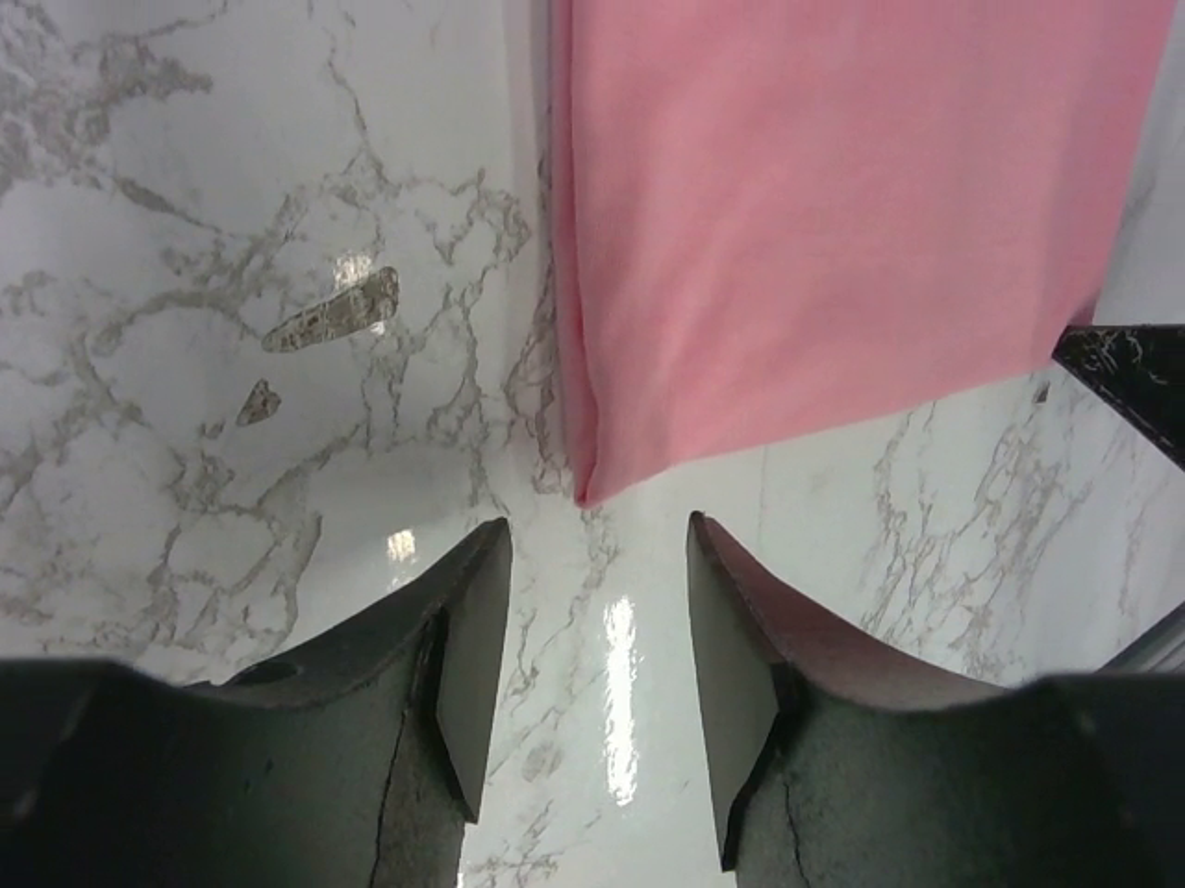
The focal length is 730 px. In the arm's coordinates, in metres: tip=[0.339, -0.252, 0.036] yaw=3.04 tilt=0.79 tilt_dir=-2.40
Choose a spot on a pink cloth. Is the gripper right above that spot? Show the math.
Pink cloth: at (837, 211)
Where the gripper would land: (535, 497)
Gap right in the image ~ 0.082 m
Gap up in the image ~ 0.064 m
Image right, in the arm's axes = (cos(yaw), sin(yaw)) = (cos(3.04), sin(3.04)) = (-0.995, 0.101)
Image up, in the arm's axes = (-sin(yaw), cos(yaw)) = (-0.101, -0.995)
Move = gap right * image right + gap up * image up = 0.082 * (-0.995, 0.101) + 0.064 * (-0.101, -0.995) = (-0.088, -0.055) m
Target = tip + move = (0.339, -0.252) + (-0.088, -0.055) = (0.251, -0.307) m
Length of the move = sqrt((-0.088)**2 + (-0.055)**2) = 0.104 m
Lined up (within 0.02 m)? 0.104 >= 0.02, so no
